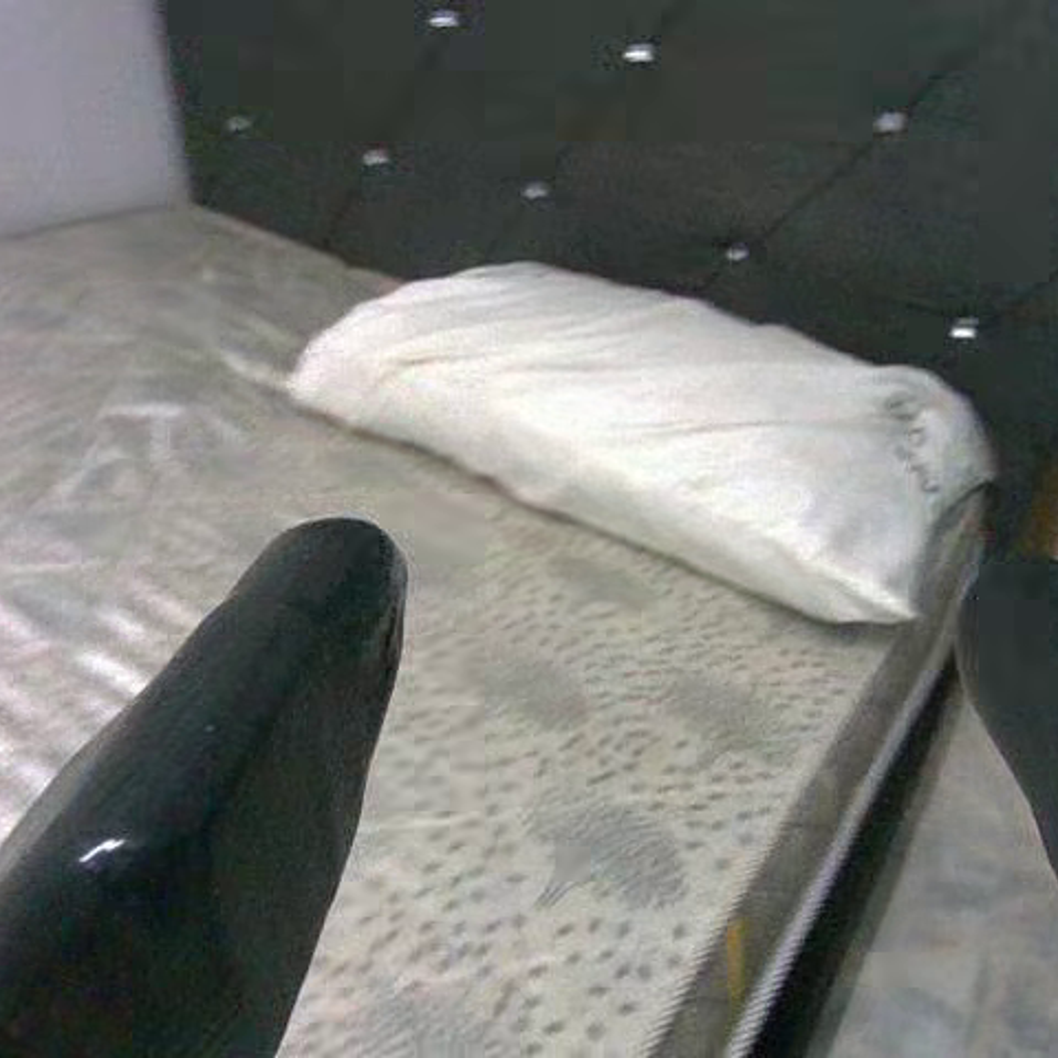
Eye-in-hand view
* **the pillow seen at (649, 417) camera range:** 78.6 centimetres
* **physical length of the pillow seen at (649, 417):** 61.0 centimetres
